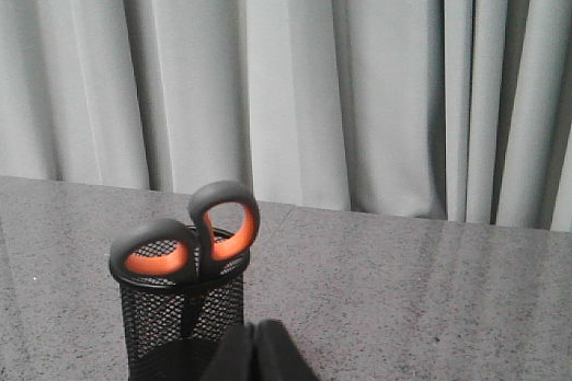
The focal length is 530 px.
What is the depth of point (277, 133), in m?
0.660
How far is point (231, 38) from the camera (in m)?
0.668
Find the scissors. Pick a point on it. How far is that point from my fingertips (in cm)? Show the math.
Where the fingertips would meet: pixel (260, 363), depth: about 11.7 cm
Scissors: pixel (179, 251), depth: about 27.9 cm
Forward = object depth - fingertip depth = 27.9 - 11.7 = 16.2 cm
Right of the fingertips: about -4.1 cm
Down from the fingertips: about -1.4 cm
Total distance = sqrt(forward^2 + right^2 + down^2) = sqrt(16.2^2 + (-4.1)^2 + (-1.4)^2) = 16.8 cm
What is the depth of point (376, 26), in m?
0.615
